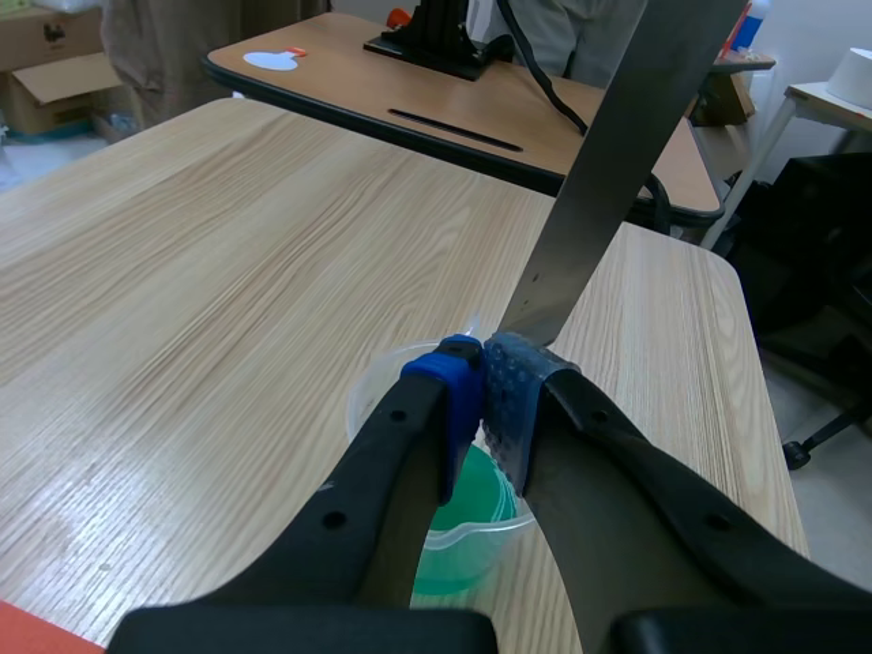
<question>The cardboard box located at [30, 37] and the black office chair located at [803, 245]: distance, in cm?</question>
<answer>234.3 cm</answer>
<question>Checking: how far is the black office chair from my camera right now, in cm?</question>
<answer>156.5 cm</answer>
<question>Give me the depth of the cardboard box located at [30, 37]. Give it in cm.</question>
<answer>154.6 cm</answer>
